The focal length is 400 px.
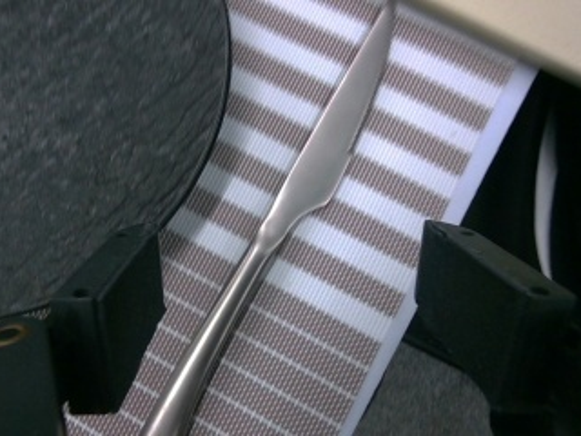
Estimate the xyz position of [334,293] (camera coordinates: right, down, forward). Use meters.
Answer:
(0.019, 0.032, 0.171)

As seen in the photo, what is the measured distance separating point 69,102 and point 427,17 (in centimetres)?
16.7

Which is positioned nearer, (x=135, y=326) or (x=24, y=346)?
(x=24, y=346)

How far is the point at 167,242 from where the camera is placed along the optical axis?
0.171 meters

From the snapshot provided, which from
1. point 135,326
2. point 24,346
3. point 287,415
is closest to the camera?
point 24,346

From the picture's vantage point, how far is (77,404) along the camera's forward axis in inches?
2.66

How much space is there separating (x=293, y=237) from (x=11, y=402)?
13.2 cm

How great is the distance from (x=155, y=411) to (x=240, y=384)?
3.7 cm

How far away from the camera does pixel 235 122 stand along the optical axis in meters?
0.178

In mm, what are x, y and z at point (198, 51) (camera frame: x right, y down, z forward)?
(-39, -70, 164)

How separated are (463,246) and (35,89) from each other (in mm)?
183

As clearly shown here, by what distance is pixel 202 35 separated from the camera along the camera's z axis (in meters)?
0.164

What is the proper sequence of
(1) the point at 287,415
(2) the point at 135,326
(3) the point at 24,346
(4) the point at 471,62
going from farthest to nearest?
(4) the point at 471,62 → (1) the point at 287,415 → (2) the point at 135,326 → (3) the point at 24,346

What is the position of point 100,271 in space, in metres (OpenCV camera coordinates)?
(-0.036, 0.010, 0.073)

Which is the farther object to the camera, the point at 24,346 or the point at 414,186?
the point at 414,186

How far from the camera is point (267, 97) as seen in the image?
7.08 inches

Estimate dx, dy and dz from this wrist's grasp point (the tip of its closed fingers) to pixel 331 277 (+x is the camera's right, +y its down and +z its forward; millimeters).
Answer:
(17, 18, 58)

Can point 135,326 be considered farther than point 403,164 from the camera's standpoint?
No

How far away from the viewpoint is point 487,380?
0.077 metres

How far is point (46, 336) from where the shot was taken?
0.061m

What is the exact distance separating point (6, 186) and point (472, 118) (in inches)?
8.14

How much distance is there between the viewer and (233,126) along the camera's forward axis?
178mm

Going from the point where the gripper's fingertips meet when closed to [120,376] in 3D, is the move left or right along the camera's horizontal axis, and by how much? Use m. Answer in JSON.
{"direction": "left", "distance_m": 0.032}

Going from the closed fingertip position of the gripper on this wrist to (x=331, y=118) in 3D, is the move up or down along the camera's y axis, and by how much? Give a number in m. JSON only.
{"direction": "up", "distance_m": 0.052}

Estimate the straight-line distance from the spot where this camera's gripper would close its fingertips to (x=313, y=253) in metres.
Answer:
0.060

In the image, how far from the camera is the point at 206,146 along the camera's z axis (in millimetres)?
156

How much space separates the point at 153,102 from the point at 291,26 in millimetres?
74
